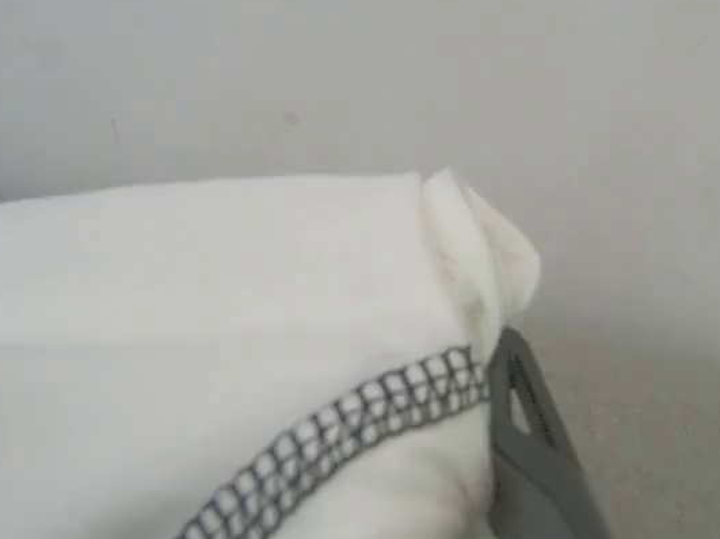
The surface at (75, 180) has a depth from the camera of five hundred forty-seven millimetres.
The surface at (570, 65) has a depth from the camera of three hundred ninety-three millimetres.
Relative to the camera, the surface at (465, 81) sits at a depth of four hundred eighteen millimetres.
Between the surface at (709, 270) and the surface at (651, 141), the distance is one hundred twenty-four millimetres.
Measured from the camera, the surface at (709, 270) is four hundred sixty-nine millimetres away.
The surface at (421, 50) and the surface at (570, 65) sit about ninety-two millimetres from each other.
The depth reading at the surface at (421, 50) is four hundred eleven millimetres.
